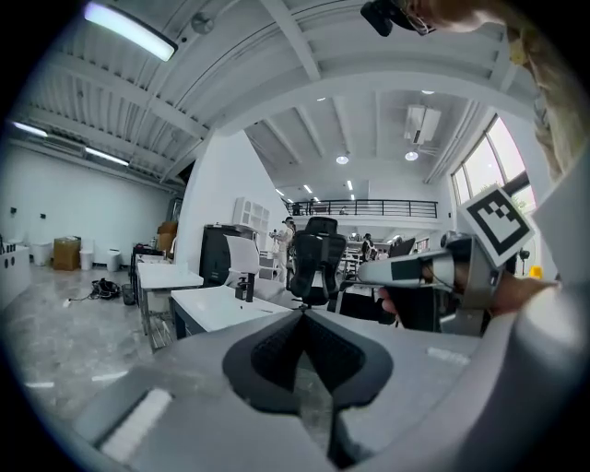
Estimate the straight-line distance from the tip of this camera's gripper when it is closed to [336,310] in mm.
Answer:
873

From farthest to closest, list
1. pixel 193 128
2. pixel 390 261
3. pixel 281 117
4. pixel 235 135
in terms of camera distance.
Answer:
pixel 281 117 → pixel 235 135 → pixel 193 128 → pixel 390 261

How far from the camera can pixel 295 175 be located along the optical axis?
647.6 cm

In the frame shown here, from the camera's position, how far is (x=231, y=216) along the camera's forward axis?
277.9 cm

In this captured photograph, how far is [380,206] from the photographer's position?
5042 mm

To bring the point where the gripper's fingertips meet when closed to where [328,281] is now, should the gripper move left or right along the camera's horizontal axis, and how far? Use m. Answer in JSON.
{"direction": "right", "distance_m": 0.278}

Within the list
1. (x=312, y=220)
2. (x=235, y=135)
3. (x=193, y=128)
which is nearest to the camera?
(x=312, y=220)

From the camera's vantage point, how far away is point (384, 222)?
4691 millimetres

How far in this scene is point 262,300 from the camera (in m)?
0.779

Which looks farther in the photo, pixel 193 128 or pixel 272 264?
pixel 272 264

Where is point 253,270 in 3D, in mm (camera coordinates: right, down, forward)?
(-496, 355, 1484)

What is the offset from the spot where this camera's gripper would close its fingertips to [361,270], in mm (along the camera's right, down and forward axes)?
(69, -14, 50)

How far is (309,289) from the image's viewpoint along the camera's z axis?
3.980ft

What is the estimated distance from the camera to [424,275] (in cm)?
10.2

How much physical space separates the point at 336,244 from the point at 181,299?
1.217m

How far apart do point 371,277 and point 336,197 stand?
6575 millimetres

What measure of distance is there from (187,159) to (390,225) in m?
6.255

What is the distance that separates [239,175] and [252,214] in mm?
941

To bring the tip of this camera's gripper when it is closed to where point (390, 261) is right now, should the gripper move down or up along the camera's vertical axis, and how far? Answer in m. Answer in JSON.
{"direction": "up", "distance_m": 0.029}

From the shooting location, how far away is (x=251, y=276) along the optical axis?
30.26 inches

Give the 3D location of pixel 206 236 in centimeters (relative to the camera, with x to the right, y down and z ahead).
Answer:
(-115.2, -2.8, 154.4)

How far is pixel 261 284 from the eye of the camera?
50.48 inches

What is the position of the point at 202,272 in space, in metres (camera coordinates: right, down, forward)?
(-1.183, 0.415, 1.486)

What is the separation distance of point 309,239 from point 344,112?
16.484ft

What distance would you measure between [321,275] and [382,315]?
0.605 metres

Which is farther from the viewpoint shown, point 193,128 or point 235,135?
point 235,135

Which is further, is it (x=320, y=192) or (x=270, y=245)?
(x=320, y=192)
